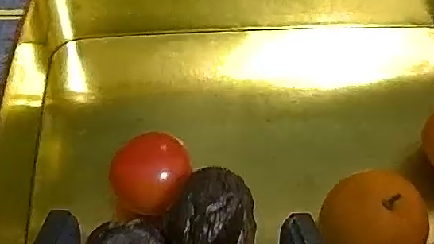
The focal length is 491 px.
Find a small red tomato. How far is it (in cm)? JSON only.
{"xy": [149, 172], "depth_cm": 16.7}
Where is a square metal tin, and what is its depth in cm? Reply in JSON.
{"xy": [255, 35], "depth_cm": 24.5}
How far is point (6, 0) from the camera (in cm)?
27.5
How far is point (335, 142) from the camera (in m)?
0.204
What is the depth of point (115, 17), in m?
0.235
